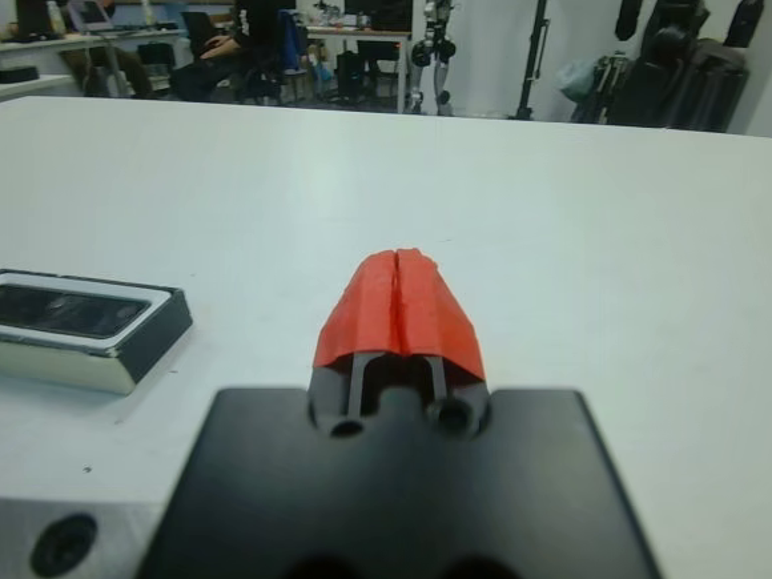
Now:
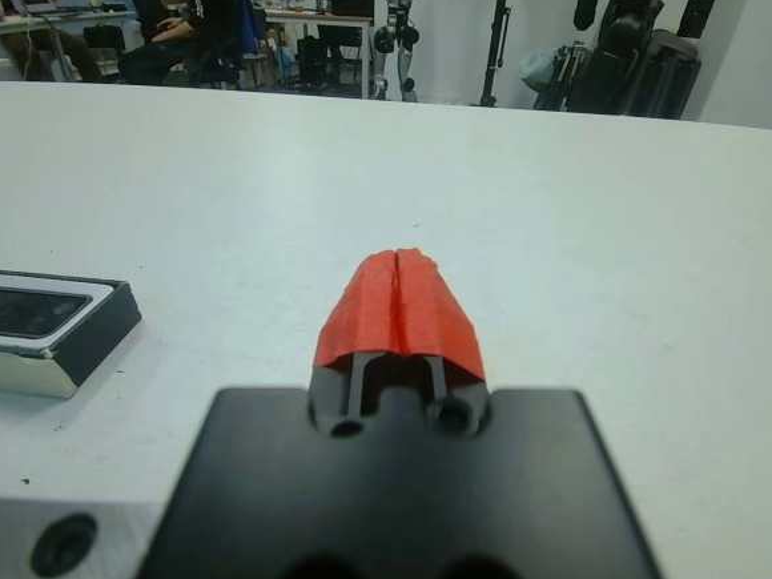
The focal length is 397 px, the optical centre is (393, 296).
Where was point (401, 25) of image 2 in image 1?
[438, 39]
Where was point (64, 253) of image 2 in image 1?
[123, 260]
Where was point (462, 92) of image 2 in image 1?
[498, 103]
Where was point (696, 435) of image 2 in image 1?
[731, 460]
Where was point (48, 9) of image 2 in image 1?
[106, 28]
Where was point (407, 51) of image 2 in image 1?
[444, 64]
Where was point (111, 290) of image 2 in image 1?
[168, 296]
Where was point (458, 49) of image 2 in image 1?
[495, 61]
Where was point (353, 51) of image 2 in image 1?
[390, 65]
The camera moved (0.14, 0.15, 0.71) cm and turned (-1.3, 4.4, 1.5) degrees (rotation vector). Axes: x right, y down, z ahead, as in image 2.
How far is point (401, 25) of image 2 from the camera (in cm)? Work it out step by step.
Same point in image 1: (438, 39)
Lens distortion: small
With the camera's turn undone = (438, 39) rotated by (1.3, -4.4, -1.5) degrees = (401, 27)
Disparity in y = 27 - 25 = 2 px, too small to triangulate
Depth ≈ 199.0 cm
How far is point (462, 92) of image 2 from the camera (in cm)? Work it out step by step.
Same point in image 1: (498, 103)
Lens distortion: small
With the camera's turn undone = (498, 103) rotated by (1.3, -4.4, -1.5) degrees = (462, 93)
Disparity in y = 93 - 92 = 1 px, too small to triangulate
Depth ≈ 251.6 cm
